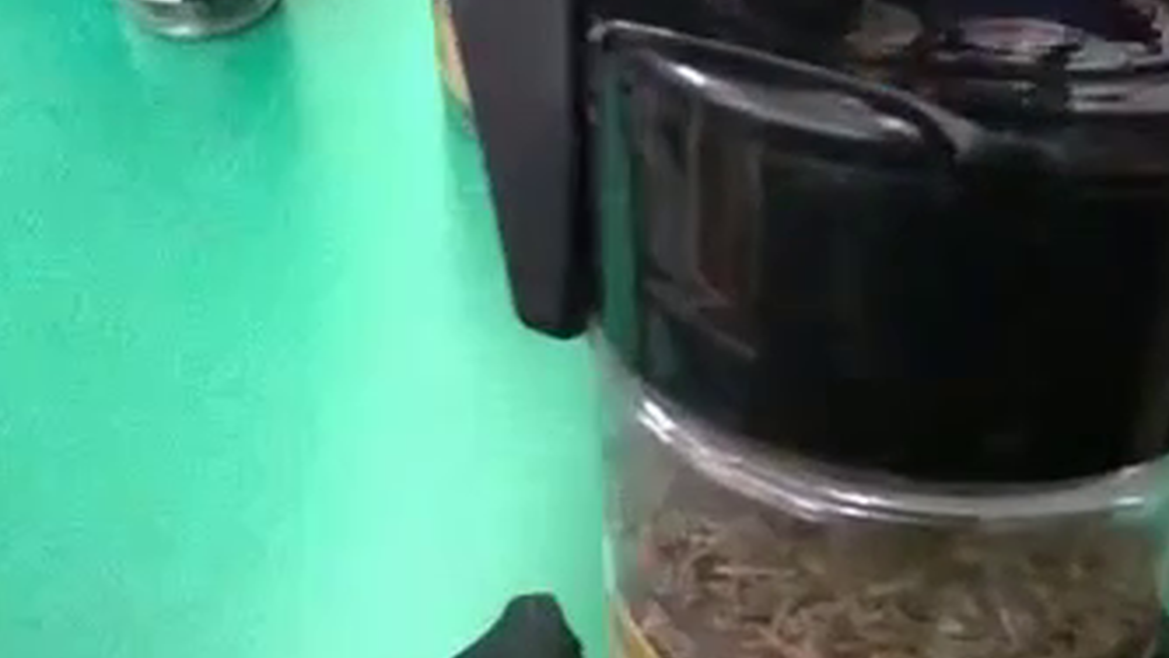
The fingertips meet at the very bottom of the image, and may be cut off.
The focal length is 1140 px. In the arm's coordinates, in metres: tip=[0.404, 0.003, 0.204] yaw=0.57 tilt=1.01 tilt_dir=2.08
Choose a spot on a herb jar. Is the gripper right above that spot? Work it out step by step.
Herb jar: pixel (873, 568)
Going straight down, the gripper lands at: (829, 656)
Offset right in the picture ~ -0.006 m (measured parallel to the ground, though from here the point appears right of the landing spot)
Offset up in the picture ~ -0.016 m (measured parallel to the ground, though from here the point appears above the landing spot)
Picture right, in the arm's axes = (cos(yaw), sin(yaw)) = (cos(0.57), sin(0.57)) = (0.842, 0.540)
Picture up, in the arm's axes = (-sin(yaw), cos(yaw)) = (-0.540, 0.842)
Move = offset right * picture right + offset up * picture up = -0.006 * (0.842, 0.540) + (-0.016) * (-0.540, 0.842) = (0.004, -0.017) m
New position = tip + move = (0.404, 0.003) + (0.004, -0.017) = (0.408, -0.014) m
Distance to move = sqrt(0.004**2 + (-0.017)**2) = 0.017 m
Lined up (within 0.02 m)? 0.017 < 0.02, so yes
